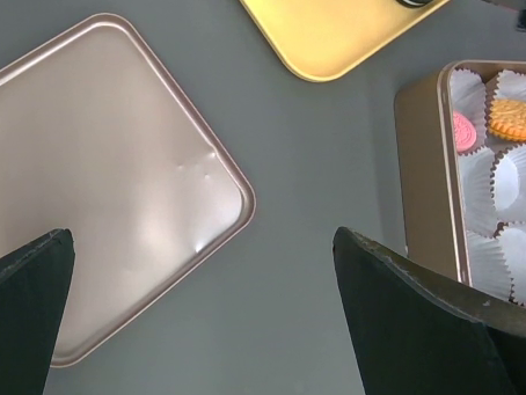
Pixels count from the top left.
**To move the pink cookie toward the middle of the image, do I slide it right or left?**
left

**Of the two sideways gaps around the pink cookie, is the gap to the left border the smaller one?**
no

